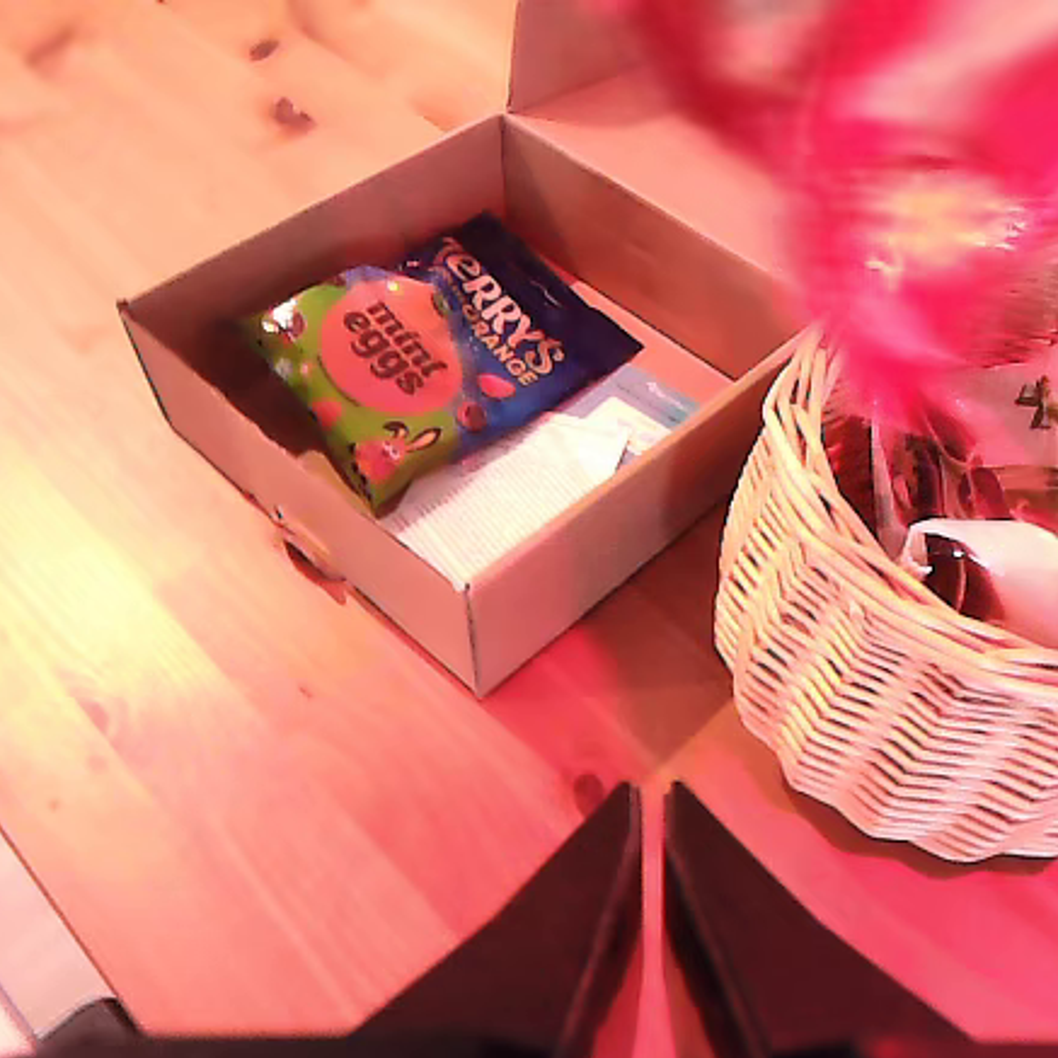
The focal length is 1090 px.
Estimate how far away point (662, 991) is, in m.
0.347
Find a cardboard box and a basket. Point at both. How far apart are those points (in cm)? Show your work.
Cardboard box: pixel (625, 194), depth ~ 48.6 cm
Basket: pixel (964, 739), depth ~ 29.5 cm
Gap across the image ~ 23.4 cm
Depth gap = 48.6 - 29.5 = 19.1 cm
Total distance = sqrt(gap across the image**2 + depth gap**2) = sqrt(23.4**2 + 19.1**2) = 30.2 cm
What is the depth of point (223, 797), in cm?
37.4
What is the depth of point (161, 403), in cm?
45.8
